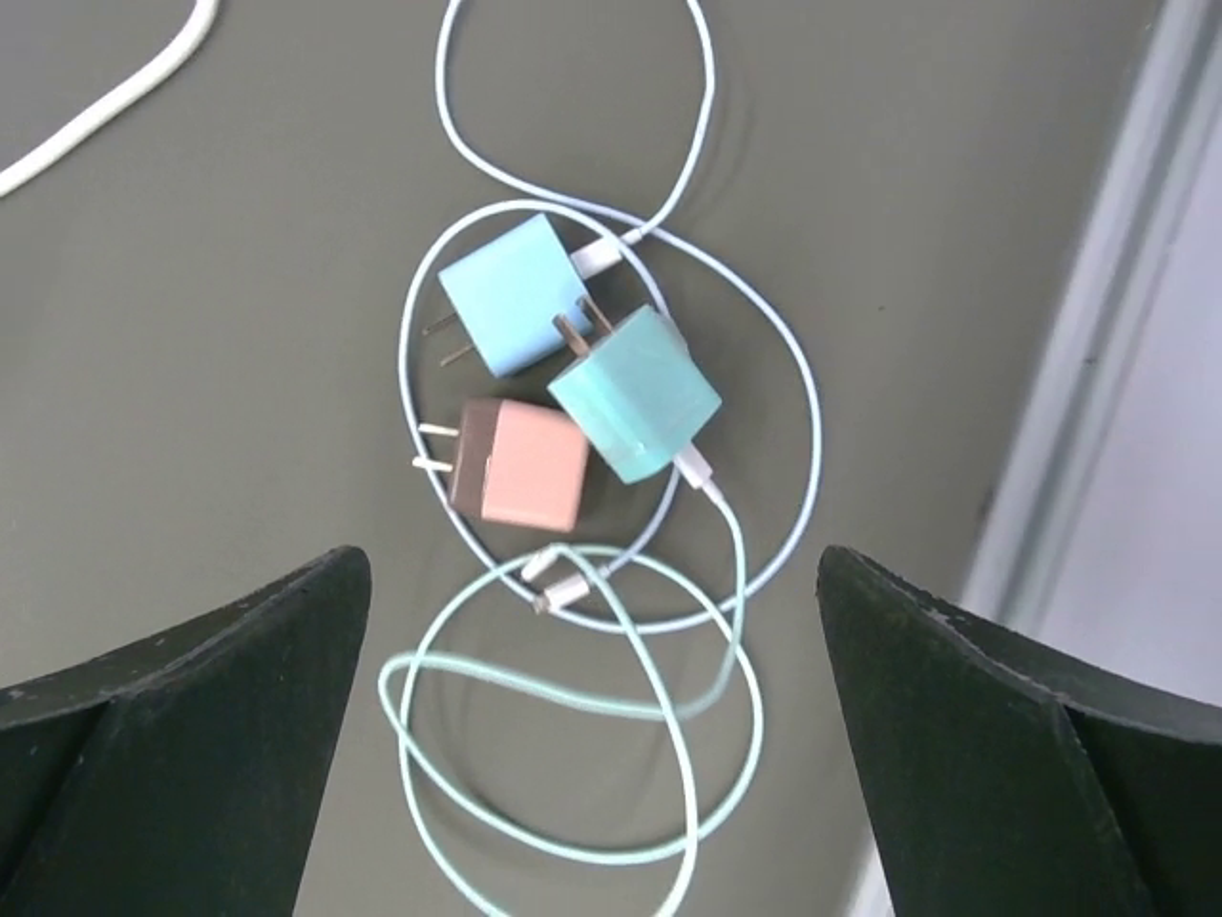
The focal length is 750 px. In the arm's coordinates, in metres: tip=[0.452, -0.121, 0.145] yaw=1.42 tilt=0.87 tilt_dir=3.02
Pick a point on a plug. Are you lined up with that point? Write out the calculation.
Plug: at (516, 472)
Spot straight below the gripper: (607, 518)
Offset right in the picture ≈ -0.030 m
Offset up in the picture ≈ 0.018 m
Picture right, in the arm's axes = (cos(yaw), sin(yaw)) = (cos(1.42), sin(1.42)) = (0.150, 0.989)
Picture up, in the arm's axes = (-sin(yaw), cos(yaw)) = (-0.989, 0.150)
Move = offset right × picture right + offset up × picture up = -0.030 × (0.150, 0.989) + 0.018 × (-0.989, 0.150) = (-0.022, -0.027) m
Goal = tip + move = (0.452, -0.121) + (-0.022, -0.027) = (0.430, -0.148) m
Distance to move = √((-0.022)² + (-0.027)²) = 0.035 m
Lined up (within 0.02 m)? 0.035 ≥ 0.02, so no
